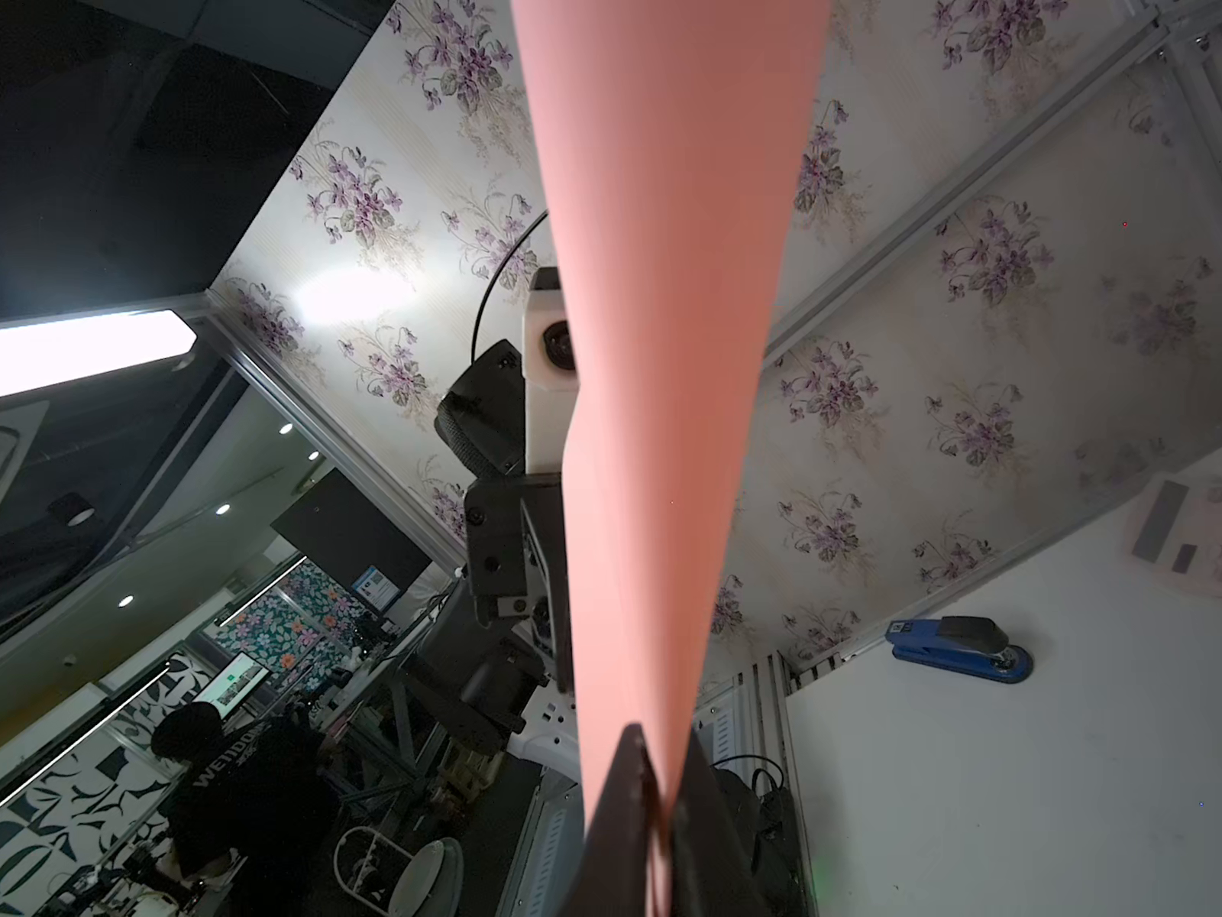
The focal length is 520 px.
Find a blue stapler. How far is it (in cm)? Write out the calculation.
Pixel: (960, 644)
Endpoints: (954, 671), (967, 615)
Span in the image = √((967 − 954)² + (671 − 615)²) = 57 px
Real span ≈ 6.5 cm
Depth = focal length × real span ÷ span in the image = 520 × 6.5 ÷ 57 = 59.3 cm
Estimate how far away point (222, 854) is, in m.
2.109
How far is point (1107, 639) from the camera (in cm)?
50.5
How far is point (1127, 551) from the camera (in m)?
0.510
